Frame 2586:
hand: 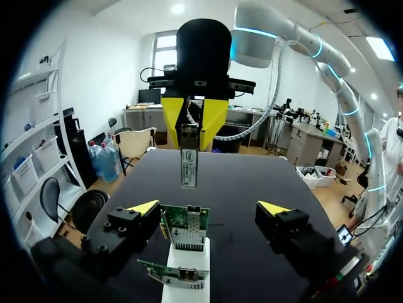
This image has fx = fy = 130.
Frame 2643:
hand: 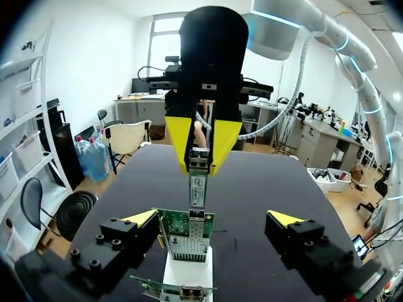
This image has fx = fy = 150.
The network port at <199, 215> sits 0.13 m from the camera.
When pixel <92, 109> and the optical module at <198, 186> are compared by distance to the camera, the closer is the optical module at <198, 186>.
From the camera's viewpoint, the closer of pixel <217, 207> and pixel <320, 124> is pixel <217, 207>.
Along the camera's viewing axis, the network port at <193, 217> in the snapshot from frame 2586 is 0.14 m out.
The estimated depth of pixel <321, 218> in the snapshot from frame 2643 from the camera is 0.27 m.
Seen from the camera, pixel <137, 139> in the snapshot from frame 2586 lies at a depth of 1.22 m.
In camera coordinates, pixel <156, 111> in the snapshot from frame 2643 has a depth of 2.82 m.
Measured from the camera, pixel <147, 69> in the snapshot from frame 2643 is 2.71 m away.
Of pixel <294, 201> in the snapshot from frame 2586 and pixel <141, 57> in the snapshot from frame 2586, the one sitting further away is pixel <141, 57> in the snapshot from frame 2586.
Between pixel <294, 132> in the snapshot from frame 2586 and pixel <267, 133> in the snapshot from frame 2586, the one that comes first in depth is pixel <294, 132> in the snapshot from frame 2586.
